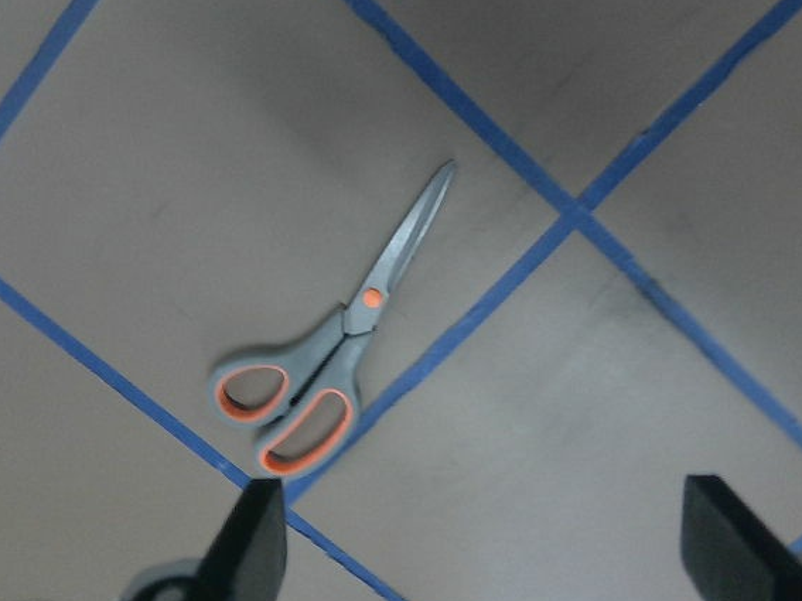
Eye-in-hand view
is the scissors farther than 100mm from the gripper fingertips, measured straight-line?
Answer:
Yep
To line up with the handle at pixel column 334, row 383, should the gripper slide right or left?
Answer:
left
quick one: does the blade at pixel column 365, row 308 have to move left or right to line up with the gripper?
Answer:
right
